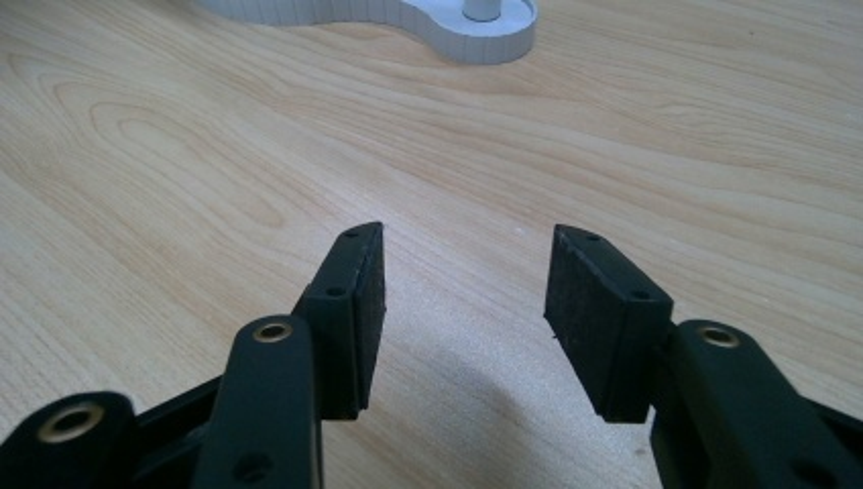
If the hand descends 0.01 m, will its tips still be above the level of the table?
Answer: yes
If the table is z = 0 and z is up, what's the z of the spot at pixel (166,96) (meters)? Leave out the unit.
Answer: 0.000
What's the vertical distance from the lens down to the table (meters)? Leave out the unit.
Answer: 0.126
